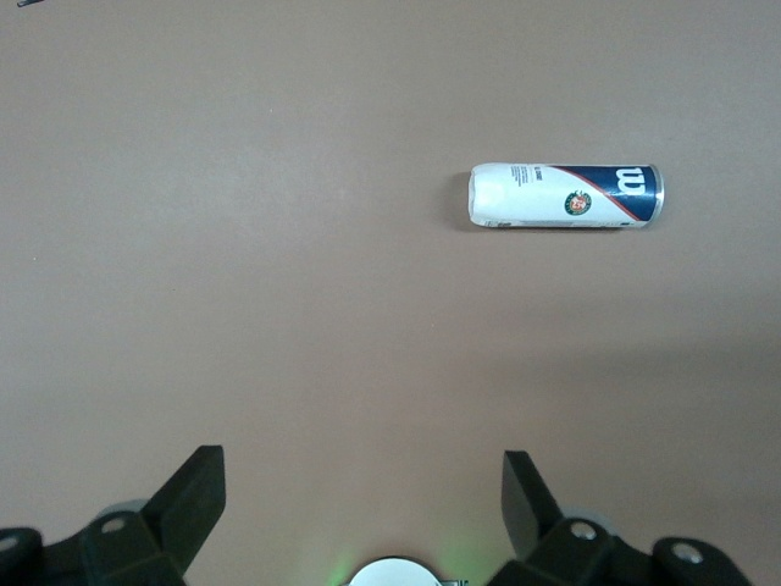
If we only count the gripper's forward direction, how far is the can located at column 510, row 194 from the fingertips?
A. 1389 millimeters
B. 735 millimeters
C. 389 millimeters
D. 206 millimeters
C
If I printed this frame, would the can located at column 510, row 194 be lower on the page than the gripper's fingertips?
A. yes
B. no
B
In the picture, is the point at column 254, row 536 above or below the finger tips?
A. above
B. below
B
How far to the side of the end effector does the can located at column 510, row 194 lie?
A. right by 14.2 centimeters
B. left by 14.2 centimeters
A
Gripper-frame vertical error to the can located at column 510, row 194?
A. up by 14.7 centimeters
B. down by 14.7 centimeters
A
